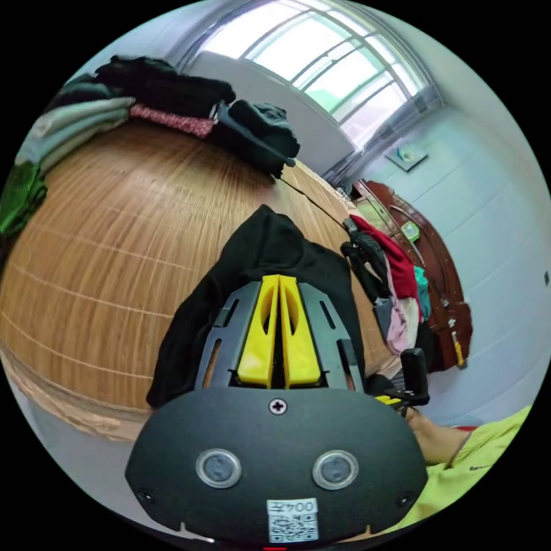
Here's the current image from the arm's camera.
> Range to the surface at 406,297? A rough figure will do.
84 centimetres
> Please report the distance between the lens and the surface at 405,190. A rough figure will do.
176 centimetres
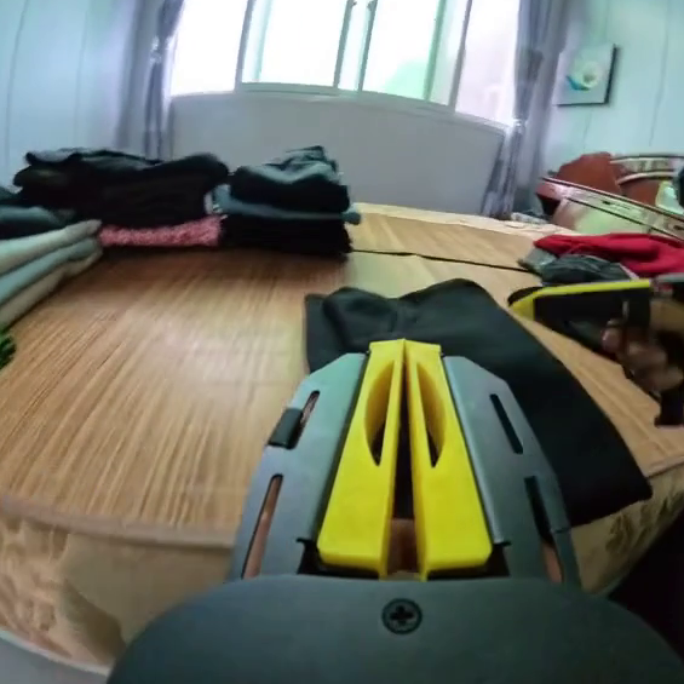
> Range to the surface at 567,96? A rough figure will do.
209 centimetres
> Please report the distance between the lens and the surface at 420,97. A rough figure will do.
254 centimetres
